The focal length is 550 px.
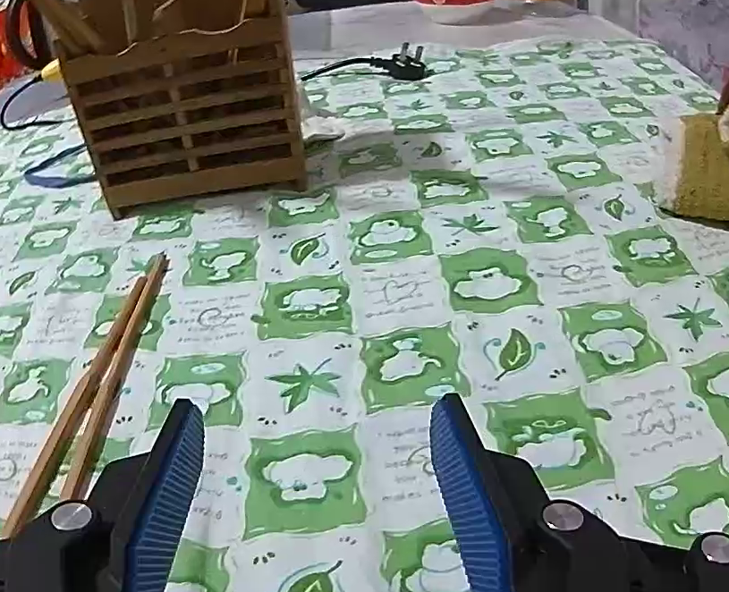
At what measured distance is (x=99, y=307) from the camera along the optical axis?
280 mm

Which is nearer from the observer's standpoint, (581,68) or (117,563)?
(117,563)

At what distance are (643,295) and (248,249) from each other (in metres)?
0.215

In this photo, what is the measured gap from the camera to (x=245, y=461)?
20.2 cm

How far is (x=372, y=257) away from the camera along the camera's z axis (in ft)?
0.951

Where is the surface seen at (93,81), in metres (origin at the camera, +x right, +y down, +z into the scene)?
(-0.168, -0.134, 0.295)

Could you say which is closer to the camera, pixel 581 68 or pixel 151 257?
pixel 151 257

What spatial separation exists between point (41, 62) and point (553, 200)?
3.485 ft

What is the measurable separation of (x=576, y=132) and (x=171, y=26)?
0.964 feet

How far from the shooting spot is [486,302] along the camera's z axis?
256mm

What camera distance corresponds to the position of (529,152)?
36.2 centimetres

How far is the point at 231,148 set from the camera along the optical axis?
33.4 cm

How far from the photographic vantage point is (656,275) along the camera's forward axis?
0.256 m

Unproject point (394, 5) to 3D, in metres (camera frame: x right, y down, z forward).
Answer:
(0.055, -0.465, 0.800)

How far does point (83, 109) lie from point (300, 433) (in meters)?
0.249

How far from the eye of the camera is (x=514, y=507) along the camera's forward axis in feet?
0.268

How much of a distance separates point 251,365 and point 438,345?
0.083 metres

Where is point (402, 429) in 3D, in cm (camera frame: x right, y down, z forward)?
(1.5, 5.1, 20.7)

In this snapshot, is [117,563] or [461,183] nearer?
[117,563]

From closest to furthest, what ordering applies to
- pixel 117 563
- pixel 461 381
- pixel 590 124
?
1. pixel 117 563
2. pixel 461 381
3. pixel 590 124

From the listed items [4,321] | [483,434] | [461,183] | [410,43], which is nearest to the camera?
[483,434]

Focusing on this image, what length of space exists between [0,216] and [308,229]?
26.8 centimetres

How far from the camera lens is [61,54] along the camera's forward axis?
10.93 inches
